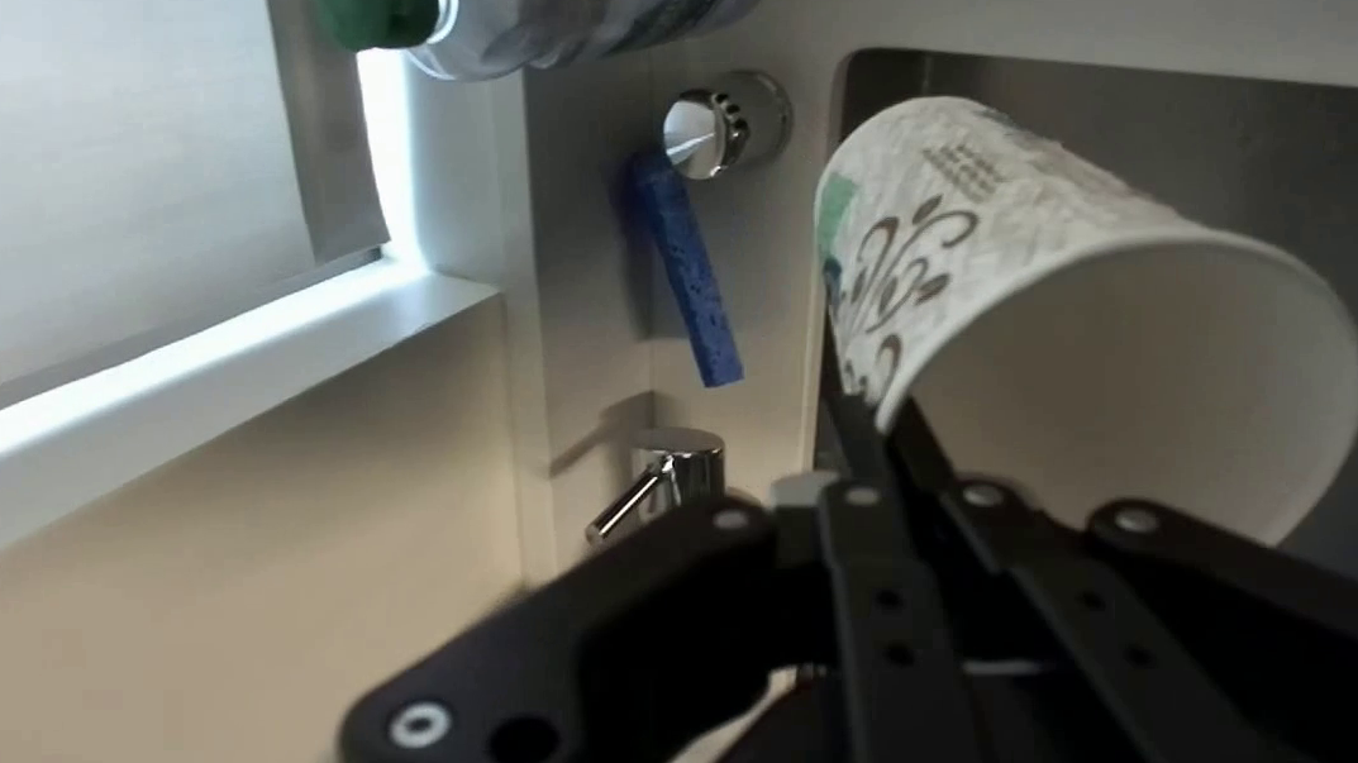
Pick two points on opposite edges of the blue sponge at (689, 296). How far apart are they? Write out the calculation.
True size ≈ 11.7 cm
Endpoints: (644, 153), (718, 385)
Size in the image = √((718 - 644)² + (385 - 153)²) = 244 px
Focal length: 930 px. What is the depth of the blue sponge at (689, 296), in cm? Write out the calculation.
Depth = focal length · true size / size in the image = 930 · 11.7 / 244 = 44.6 cm
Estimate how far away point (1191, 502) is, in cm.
18.7
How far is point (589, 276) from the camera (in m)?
0.471
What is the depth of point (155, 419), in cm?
34.6
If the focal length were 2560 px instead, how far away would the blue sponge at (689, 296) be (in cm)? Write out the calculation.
Depth = focal length · true size / size in the image = 2560 · 11.7 / 244 = 122.8 cm
